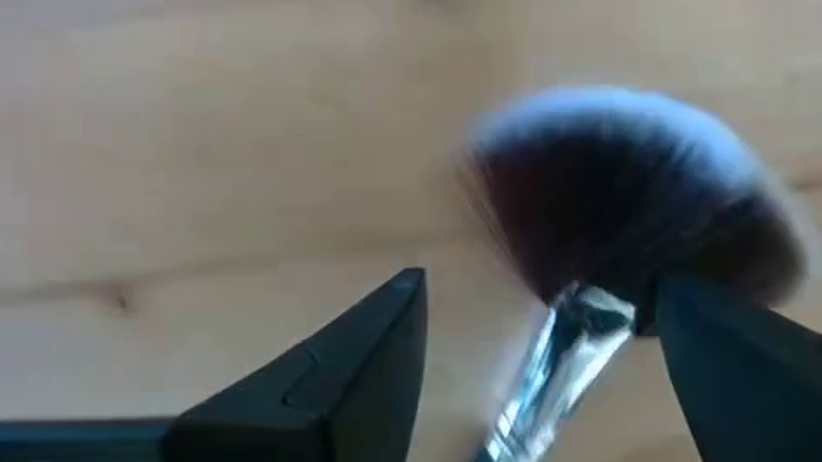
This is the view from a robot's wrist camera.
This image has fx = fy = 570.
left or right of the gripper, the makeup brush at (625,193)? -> It's right for the makeup brush at (625,193).
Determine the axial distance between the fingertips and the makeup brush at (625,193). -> 16 mm forward.
